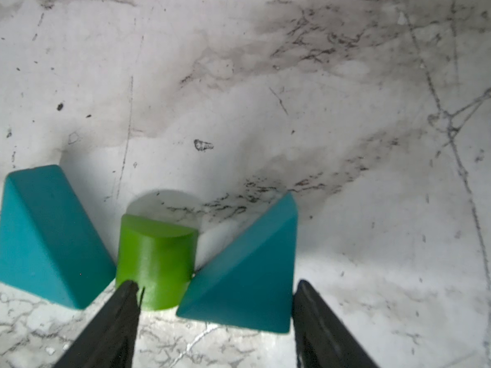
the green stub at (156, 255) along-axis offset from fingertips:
2.0 cm
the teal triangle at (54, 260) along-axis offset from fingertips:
1.4 cm
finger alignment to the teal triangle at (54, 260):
left: 6.4 cm; up: 0.3 cm
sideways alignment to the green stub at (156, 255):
left: 2.6 cm
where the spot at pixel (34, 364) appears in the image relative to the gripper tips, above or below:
below
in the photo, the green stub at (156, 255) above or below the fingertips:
above
